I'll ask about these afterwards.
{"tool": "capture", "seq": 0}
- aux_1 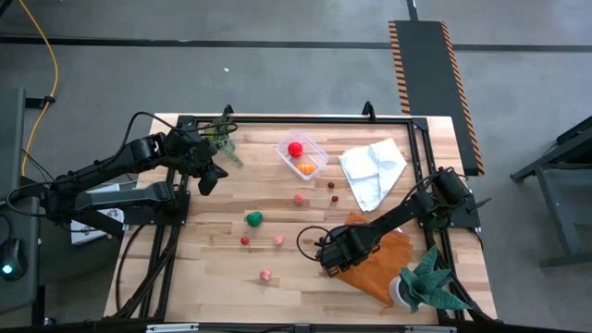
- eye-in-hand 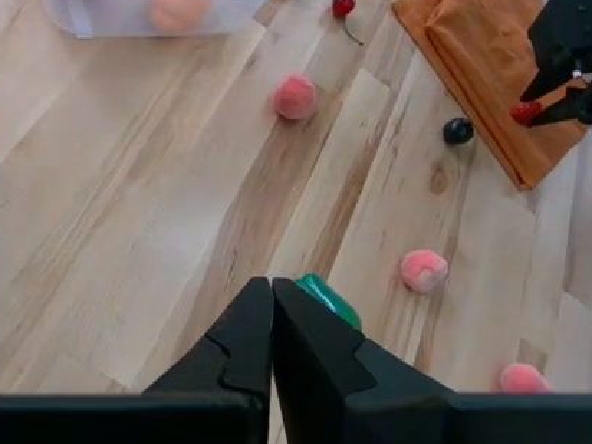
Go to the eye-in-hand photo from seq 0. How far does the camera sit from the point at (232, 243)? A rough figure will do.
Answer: 32 cm
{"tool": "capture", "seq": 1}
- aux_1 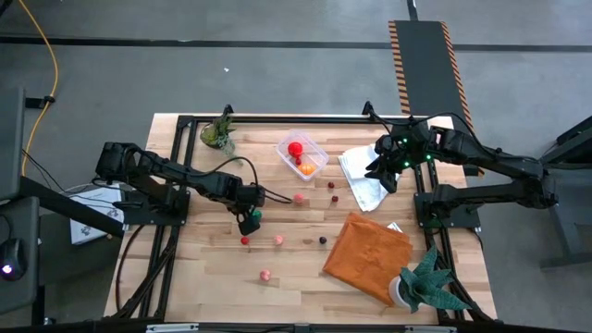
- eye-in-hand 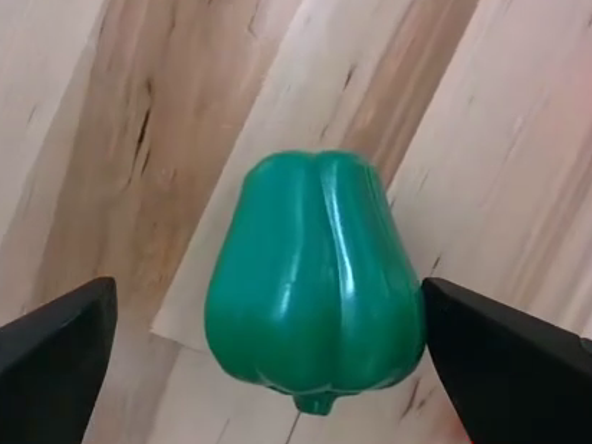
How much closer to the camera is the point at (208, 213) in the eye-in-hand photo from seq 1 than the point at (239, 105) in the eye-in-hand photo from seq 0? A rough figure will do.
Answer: 23 cm
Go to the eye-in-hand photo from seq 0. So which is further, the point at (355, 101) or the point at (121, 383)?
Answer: the point at (355, 101)
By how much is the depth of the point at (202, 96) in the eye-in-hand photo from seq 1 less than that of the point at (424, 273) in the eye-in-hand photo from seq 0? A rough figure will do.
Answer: 24 cm
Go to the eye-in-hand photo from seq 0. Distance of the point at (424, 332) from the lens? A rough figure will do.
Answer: 37 cm
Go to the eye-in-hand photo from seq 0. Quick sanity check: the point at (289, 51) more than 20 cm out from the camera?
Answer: yep
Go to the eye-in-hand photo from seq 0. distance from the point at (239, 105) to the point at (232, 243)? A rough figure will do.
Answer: 11 cm
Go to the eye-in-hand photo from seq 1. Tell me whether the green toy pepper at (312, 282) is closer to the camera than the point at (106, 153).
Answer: yep
